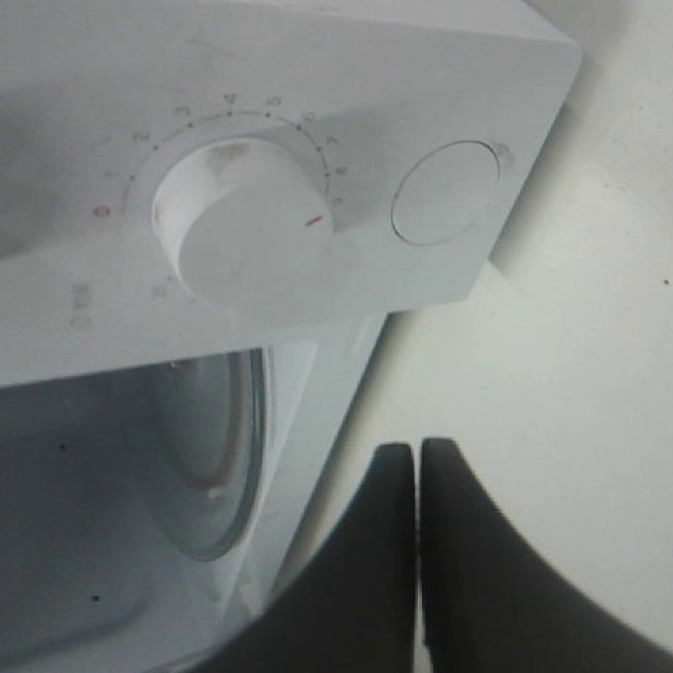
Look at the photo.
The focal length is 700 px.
* **the round button seen at (445,192) - width:** 3.1 centimetres.
